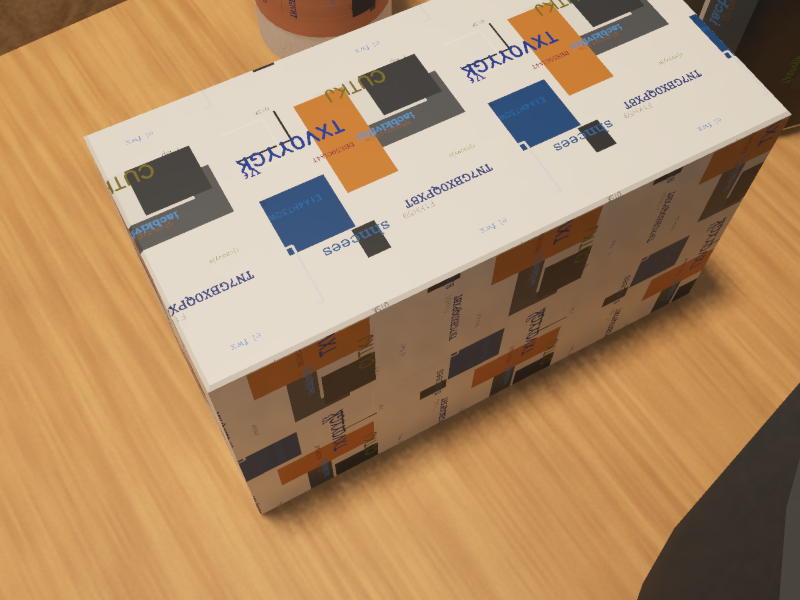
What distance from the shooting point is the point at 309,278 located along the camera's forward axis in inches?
7.06

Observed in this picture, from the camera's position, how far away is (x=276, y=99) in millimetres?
200

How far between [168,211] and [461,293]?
61 mm

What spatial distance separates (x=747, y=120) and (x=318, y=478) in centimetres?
13.1

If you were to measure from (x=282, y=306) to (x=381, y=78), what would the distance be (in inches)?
2.32

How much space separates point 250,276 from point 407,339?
0.036 meters

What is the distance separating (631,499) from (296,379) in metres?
0.105

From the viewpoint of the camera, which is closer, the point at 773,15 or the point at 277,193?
the point at 277,193

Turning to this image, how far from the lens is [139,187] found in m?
0.189

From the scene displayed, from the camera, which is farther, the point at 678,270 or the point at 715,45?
the point at 678,270

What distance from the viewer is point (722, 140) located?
0.196 m

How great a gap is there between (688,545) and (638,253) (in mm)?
70

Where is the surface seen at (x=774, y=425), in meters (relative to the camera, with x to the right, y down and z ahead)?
(0.064, 0.021, 0.159)

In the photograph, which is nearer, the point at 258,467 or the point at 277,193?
the point at 277,193

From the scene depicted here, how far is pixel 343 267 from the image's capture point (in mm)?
180

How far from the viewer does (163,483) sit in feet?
0.794

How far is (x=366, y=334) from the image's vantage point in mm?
182

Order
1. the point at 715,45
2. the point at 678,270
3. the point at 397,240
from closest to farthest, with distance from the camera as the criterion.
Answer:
the point at 397,240, the point at 715,45, the point at 678,270

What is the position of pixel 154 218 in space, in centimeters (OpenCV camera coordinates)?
(-4.8, -1.6, 18.5)

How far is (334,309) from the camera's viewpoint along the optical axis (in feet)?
0.578

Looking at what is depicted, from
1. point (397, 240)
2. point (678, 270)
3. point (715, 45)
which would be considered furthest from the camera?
point (678, 270)

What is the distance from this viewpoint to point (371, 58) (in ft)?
0.676

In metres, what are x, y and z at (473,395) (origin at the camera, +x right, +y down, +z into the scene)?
(0.019, 0.025, 0.246)
